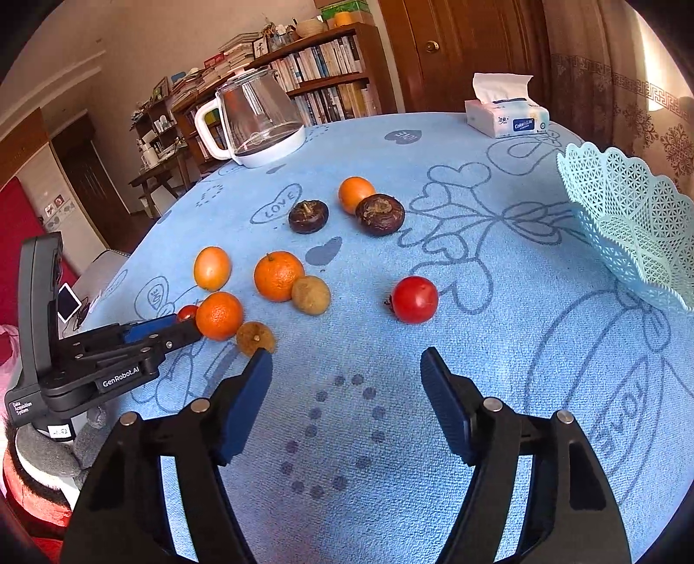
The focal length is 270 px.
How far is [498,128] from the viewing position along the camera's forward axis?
300mm

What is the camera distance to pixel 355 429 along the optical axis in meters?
0.127

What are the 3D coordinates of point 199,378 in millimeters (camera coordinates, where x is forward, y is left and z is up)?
(169, 108, -70)

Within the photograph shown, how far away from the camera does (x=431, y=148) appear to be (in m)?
0.320

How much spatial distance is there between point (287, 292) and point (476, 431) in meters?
0.156

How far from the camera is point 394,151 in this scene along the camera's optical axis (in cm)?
33.6

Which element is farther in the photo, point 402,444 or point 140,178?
point 140,178

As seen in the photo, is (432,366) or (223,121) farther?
(223,121)

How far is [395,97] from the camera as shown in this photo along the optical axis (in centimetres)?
113.3

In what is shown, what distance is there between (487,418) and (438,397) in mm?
26

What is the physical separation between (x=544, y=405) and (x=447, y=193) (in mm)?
211

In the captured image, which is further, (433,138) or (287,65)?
(287,65)

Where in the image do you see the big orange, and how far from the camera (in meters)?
(219, 316), 0.177 meters

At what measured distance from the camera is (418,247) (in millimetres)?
205

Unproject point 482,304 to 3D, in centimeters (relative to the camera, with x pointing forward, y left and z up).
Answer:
(15.7, -9.0, -1.3)

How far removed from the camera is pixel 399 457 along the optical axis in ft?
0.360

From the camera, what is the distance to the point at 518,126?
0.968 ft

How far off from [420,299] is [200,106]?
2188 mm
